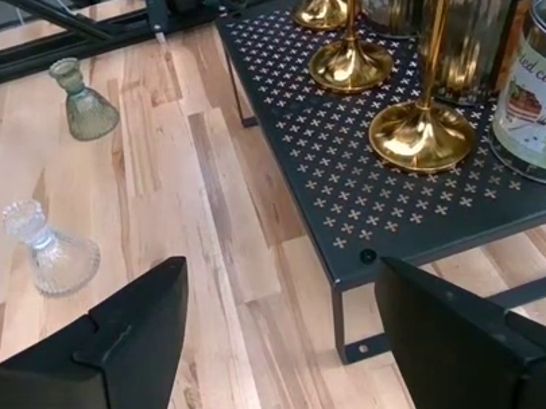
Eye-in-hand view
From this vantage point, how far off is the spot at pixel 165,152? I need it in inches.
20.8 inches
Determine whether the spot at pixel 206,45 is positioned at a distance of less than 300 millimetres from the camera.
no
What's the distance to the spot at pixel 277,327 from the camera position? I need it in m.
0.373 metres
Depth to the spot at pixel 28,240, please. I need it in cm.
37.5 centimetres
